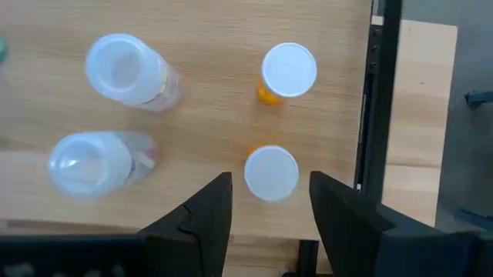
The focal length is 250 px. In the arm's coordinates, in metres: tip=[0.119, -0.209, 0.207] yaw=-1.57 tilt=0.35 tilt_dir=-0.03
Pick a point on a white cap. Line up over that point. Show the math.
White cap: pixel (271, 166)
Where the gripper would land: (273, 177)
Offset right in the image ≈ -0.001 m
Offset up in the image ≈ 0.006 m
Image right, in the arm's axes = (cos(yaw), sin(yaw)) = (cos(-1.57), sin(-1.57)) = (0.001, -1.000)
Image up, in the arm's axes = (-sin(yaw), cos(yaw)) = (1.000, 0.001)
Move = offset right * image right + offset up * image up = -0.001 * (0.001, -1.000) + 0.006 * (1.000, 0.001) = (0.006, 0.001) m
Target = tip + move = (0.119, -0.209) + (0.006, 0.001) = (0.125, -0.208) m
Distance to move = sqrt(0.006^2 + 0.001^2) = 0.006 m
Lined up before moving (within 0.02 m)? 0.006 < 0.02, so yes
